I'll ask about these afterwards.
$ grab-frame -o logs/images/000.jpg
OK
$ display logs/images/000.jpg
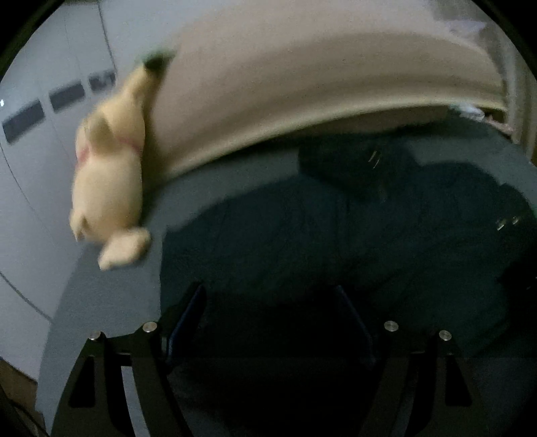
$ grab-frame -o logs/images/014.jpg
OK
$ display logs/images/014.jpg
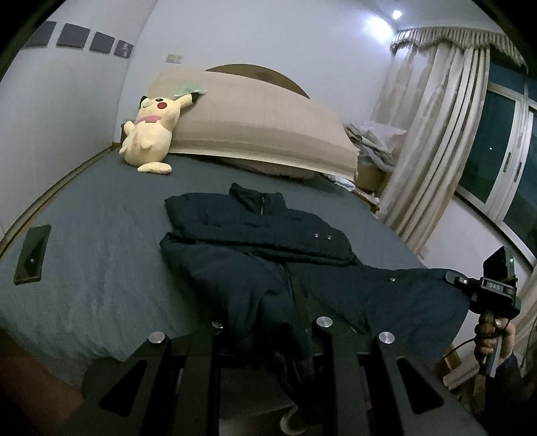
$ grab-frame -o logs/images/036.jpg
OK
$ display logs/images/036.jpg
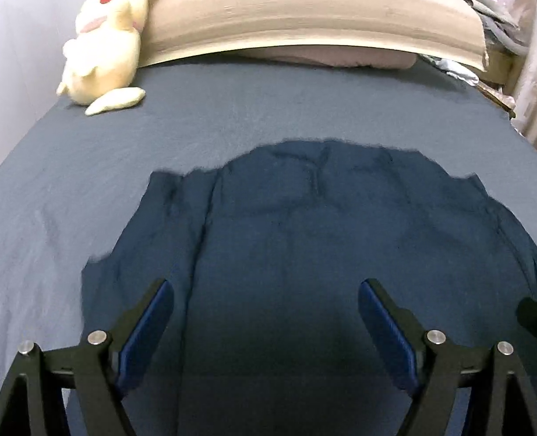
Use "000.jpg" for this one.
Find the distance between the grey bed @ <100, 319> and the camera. ~8.1 inches
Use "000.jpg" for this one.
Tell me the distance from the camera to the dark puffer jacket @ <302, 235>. ~8.0 inches
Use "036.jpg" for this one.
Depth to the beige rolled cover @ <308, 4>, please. ~17.6 inches
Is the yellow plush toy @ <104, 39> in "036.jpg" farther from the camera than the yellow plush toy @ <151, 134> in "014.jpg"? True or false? false
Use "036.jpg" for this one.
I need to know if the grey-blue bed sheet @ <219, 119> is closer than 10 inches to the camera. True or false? false
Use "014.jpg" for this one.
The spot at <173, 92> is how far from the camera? ~27.0 inches
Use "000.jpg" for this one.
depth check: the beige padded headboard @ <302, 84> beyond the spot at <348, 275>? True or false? true
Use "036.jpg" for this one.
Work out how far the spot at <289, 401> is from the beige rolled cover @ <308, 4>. ~25.7 inches
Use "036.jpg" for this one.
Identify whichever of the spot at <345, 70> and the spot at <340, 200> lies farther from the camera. the spot at <345, 70>
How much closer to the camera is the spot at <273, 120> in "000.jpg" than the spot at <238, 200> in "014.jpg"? 8.8 inches
